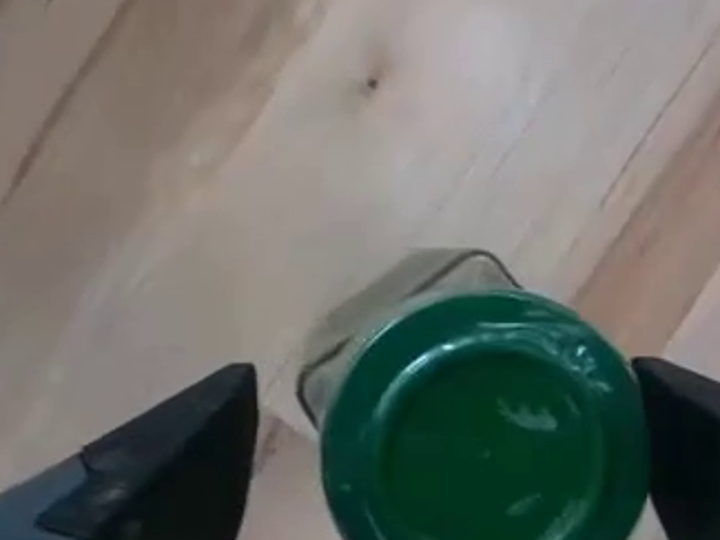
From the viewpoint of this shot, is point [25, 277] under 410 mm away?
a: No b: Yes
b

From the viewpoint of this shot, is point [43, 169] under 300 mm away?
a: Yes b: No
a

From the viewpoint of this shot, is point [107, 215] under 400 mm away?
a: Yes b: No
a

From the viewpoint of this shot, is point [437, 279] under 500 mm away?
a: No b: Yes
b

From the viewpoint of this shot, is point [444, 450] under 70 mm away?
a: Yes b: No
b

